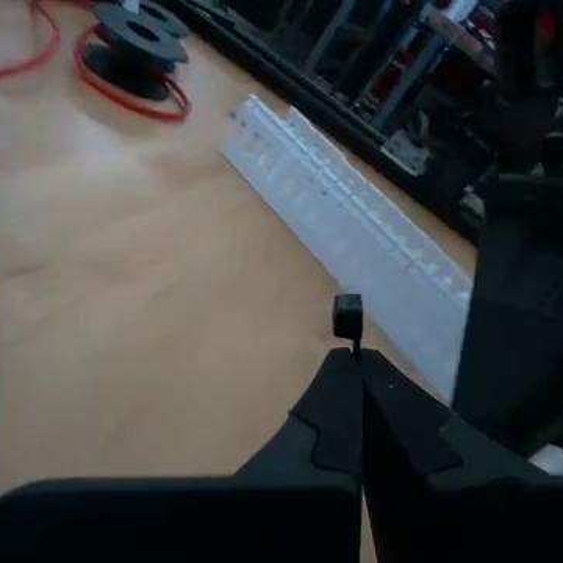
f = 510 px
In photo terms, if a rope tied to the black round spool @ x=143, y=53 is pulled rightwards, does the black round spool move away from the centre or toward the centre?
=> toward the centre
If the wrist camera were remounted upside down, on which side of the black round spool would the gripper show up in its photos, right or left?
=> left
